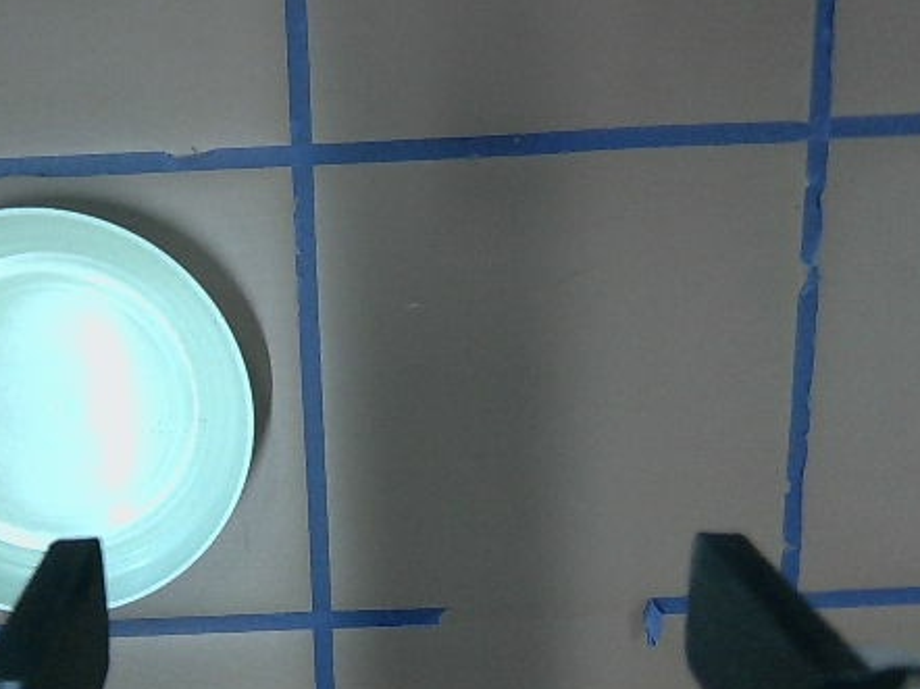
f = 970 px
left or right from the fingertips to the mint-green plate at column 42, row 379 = left
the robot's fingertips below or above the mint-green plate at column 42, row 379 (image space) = below
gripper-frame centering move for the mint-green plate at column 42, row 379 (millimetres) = left by 155, then down by 50
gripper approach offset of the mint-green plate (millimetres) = 306
